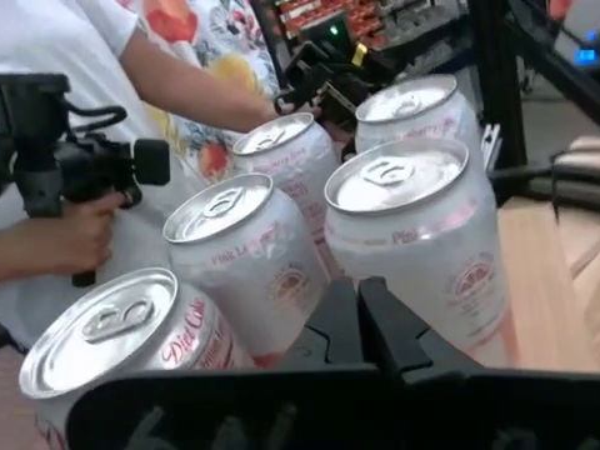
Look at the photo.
What's the z-distance of point 439,121 from the camera? Roughly is fine. Tell me briefly.
I'd estimate 19 centimetres.
depth check: point 294,236 beyond point 53,265?
no
Compare point 525,191 with point 94,406: which one is closer to the camera? Tell me briefly.
Point 94,406, by the look of it.
distance from point 525,191 to point 294,236? Roughly is fine. Tell me briefly.
Around 49 centimetres.
